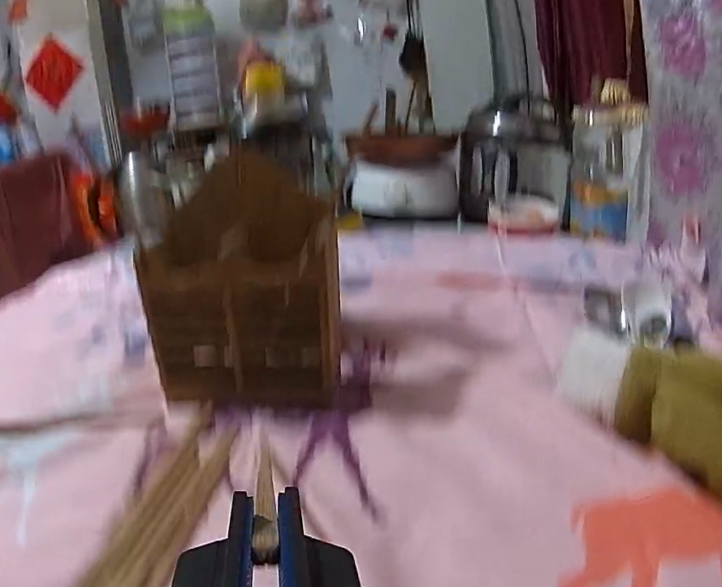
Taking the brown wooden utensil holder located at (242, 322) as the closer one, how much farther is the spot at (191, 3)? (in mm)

1936 millimetres.

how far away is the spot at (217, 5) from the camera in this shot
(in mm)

2286 millimetres.

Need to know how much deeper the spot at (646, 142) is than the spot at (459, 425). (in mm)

334 millimetres.

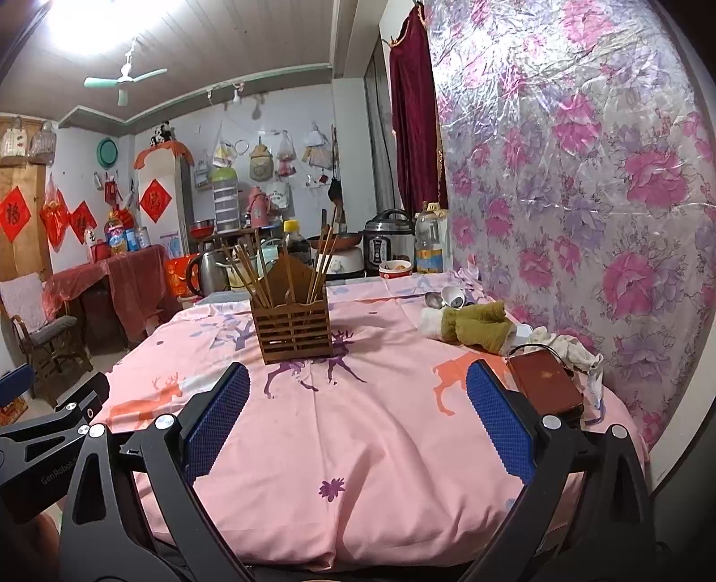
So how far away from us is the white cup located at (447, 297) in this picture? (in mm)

733 millimetres.

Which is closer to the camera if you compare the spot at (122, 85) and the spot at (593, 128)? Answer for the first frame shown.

The spot at (593, 128).

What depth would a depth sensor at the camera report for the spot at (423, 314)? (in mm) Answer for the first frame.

527 millimetres.

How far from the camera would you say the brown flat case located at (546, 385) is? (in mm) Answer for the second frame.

287 millimetres.

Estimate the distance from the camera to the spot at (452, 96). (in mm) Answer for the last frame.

670 millimetres.

